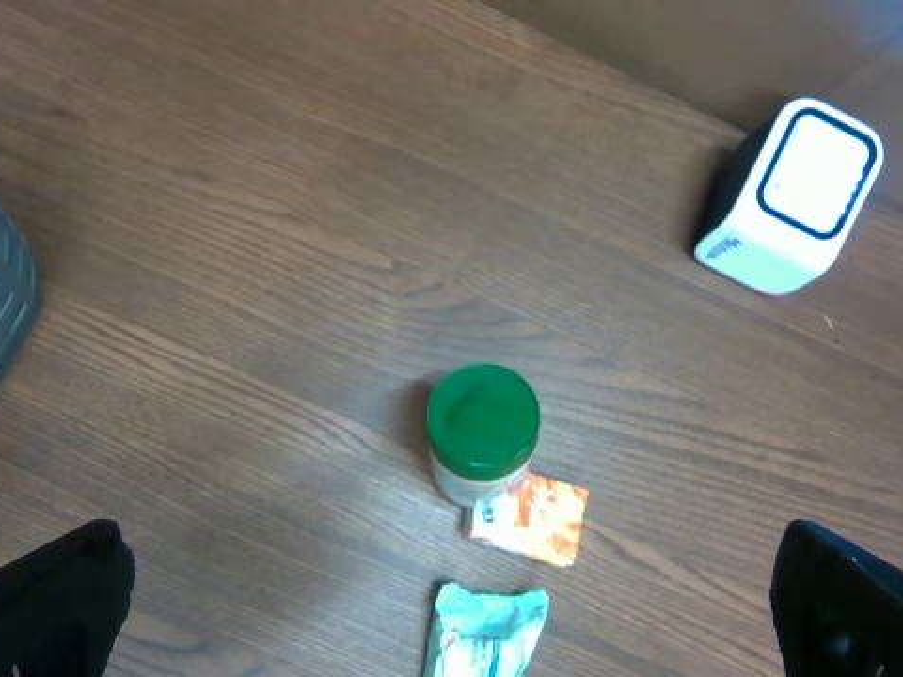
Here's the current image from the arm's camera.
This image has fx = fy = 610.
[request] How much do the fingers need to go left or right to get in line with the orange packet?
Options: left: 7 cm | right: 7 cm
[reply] right: 7 cm
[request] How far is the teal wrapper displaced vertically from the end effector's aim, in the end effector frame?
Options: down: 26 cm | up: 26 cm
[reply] down: 26 cm
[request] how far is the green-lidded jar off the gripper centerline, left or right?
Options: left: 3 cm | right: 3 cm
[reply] right: 3 cm
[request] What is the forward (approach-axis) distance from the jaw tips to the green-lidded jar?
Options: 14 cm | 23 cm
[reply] 23 cm
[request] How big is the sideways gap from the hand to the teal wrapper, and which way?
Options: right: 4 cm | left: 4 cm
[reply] right: 4 cm
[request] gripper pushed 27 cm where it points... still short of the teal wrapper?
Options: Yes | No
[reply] No
